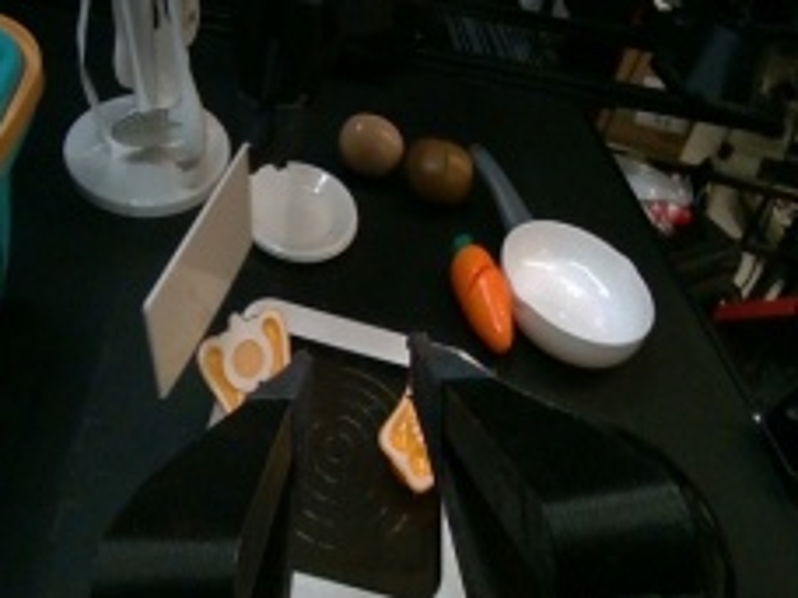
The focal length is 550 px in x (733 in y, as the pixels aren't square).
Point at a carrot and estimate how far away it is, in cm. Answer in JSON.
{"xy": [481, 288], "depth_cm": 43.2}
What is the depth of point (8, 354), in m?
0.354
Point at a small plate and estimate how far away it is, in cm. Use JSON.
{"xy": [302, 211], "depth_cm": 48.7}
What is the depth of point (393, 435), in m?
0.331
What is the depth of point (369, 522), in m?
0.314
